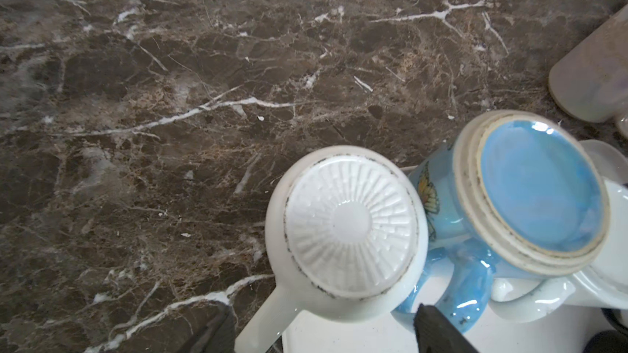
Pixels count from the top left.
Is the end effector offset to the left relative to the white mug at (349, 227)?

yes

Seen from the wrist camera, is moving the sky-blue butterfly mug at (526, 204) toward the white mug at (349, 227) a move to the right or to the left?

left

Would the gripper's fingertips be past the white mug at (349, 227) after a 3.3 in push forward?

yes

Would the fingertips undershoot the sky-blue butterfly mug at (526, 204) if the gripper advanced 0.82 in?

yes

